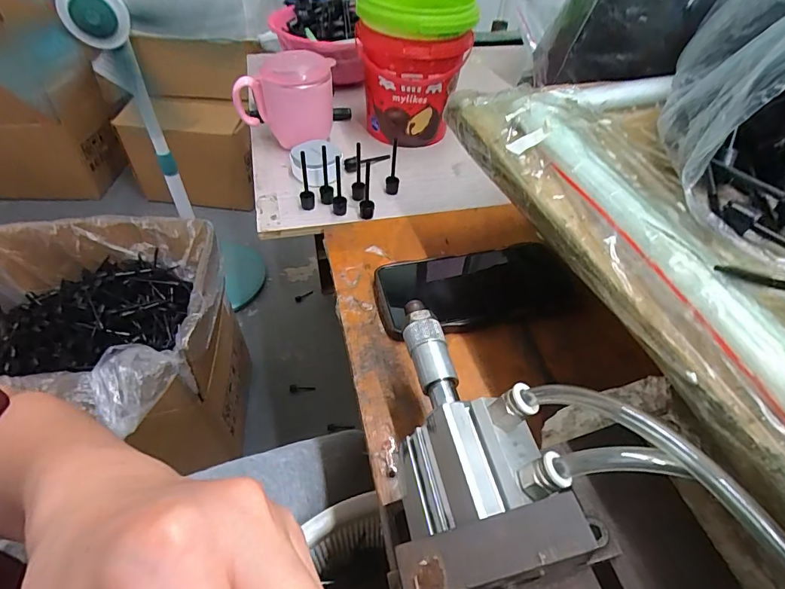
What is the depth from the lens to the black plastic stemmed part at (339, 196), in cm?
43.1
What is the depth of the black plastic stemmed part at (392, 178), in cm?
46.1
